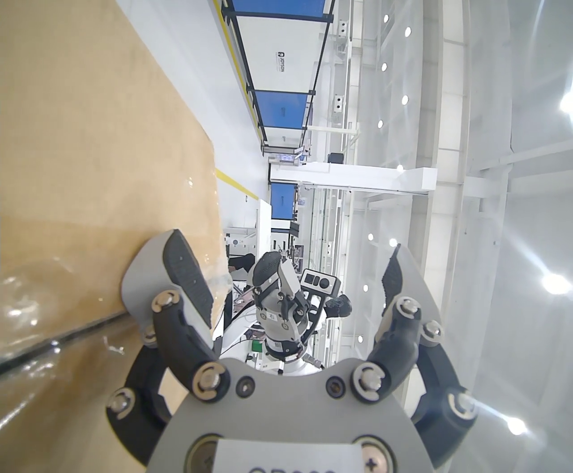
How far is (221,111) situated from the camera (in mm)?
2425

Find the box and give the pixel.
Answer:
[89,157]

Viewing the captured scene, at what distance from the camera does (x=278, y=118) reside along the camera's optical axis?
168.29 inches

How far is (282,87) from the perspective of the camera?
3273 mm

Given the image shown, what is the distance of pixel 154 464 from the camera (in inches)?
1.80

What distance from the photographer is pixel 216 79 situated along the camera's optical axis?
2.157 meters

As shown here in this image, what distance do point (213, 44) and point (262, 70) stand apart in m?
1.142

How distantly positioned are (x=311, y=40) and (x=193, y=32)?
4.701 feet

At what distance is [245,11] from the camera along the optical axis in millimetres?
2048

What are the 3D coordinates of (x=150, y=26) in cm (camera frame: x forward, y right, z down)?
(112.0, -81.8, -120.6)

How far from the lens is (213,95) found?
2140mm

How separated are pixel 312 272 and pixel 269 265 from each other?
12.2 centimetres

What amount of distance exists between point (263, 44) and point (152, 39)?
1.807 m

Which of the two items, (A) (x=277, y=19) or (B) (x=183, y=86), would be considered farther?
(A) (x=277, y=19)

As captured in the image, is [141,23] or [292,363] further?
[141,23]

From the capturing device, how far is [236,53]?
8.430 ft

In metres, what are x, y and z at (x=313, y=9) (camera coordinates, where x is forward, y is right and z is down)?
(1.980, 0.198, -2.253)
